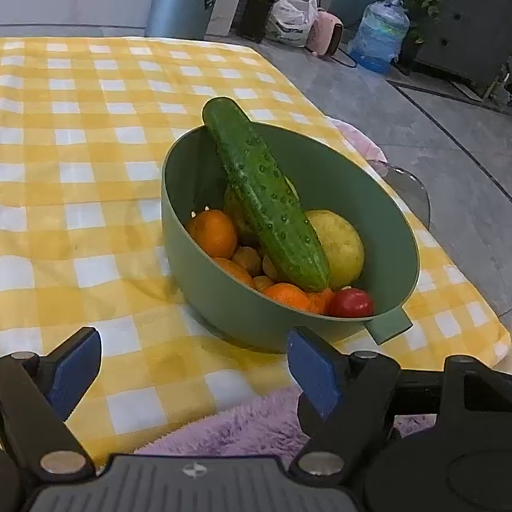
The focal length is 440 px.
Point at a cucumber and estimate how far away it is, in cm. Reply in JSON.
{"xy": [272, 208], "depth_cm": 28.9}
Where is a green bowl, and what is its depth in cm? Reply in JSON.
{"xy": [331, 181], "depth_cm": 37.1}
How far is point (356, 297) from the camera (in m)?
0.283
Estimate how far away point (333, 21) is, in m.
1.975
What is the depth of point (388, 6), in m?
2.046
